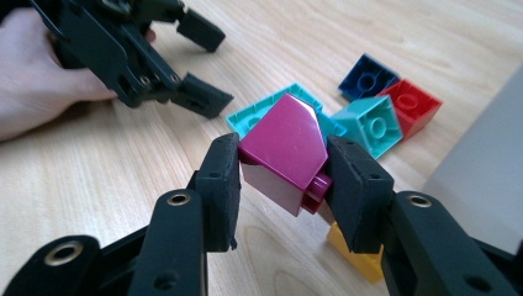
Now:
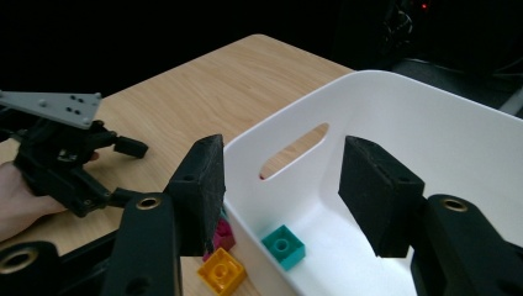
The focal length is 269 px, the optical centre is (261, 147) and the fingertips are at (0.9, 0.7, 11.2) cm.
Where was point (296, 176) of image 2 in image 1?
out of view
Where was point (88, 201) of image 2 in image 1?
[145, 80]
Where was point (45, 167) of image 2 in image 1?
[78, 3]
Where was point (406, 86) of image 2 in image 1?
out of view
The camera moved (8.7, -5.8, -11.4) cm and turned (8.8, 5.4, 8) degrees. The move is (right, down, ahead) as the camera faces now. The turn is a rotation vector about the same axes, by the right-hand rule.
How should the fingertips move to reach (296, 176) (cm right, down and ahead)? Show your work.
Same point in image 1: out of view, so can't triangulate
Depth ≈ 25.6 cm
Right of the camera = (x - centre x) * depth / focal length = (296 - 261) * 25.6 / 269 = 3.3 cm
Down from the camera = (y - centre y) * depth / focal length = (176 - 147) * 25.6 / 269 = 2.8 cm
Offset = (right, down, depth) - fingertips = (3.3, 2.8, 25.6) - (0.9, 0.7, 11.2) = (2.4, 2.1, 14.4) cm
If I closed now, would that point be between the fingertips? no
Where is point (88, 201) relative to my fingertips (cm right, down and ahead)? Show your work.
Same point in image 1: (145, 80)
Lens distortion: small
Without the rotation = (145, 80) rotated by (-8.8, -5.4, -8) degrees = (111, 139)
Parallax in y = 139 - 201 = -62 px
Pixels from centre = 139 - 147 = -8 px
Depth = (focal length * move down - pixels from centre * move ahead) / parallax = (269 * (-5.8) - (-8) * (-11.4)) / (-62) = (-1560.2 - 91.2) / (-62) = -1651.4 / (-62) = 26.6 cm
Right of the camera ≈ -17.3 cm
Down from the camera ≈ 5.4 cm
Offset = (right, down, depth) - fingertips = (-17.3, 5.4, 26.6) - (0.9, 0.7, 11.2) = (-18.2, 4.7, 15.4) cm
If I closed now, would that point be between the fingertips? no
